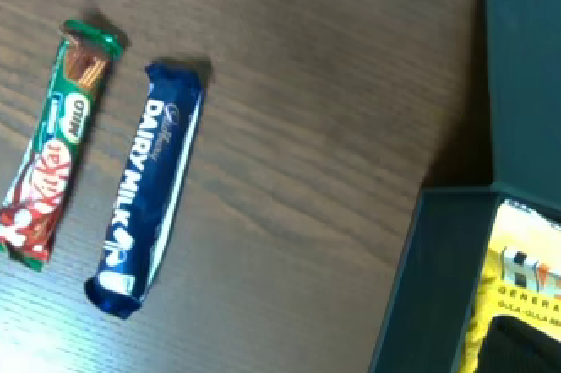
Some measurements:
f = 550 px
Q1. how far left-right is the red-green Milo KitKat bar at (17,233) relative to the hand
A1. left by 111 millimetres

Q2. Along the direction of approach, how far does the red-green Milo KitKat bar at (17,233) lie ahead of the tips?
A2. 178 millimetres

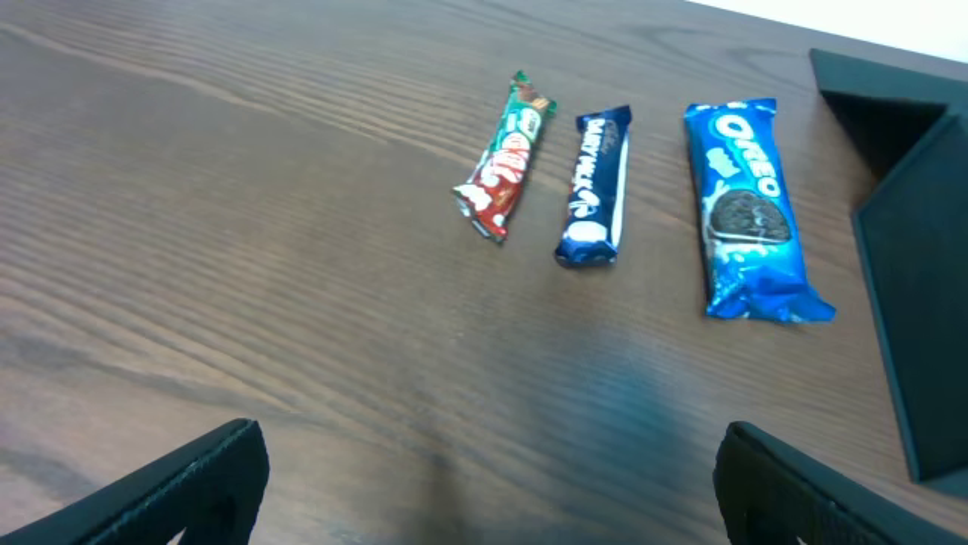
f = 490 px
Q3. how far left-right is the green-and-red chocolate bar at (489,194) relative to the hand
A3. right by 1 millimetre

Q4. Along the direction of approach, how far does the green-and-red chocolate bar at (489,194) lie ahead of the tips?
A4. 192 millimetres

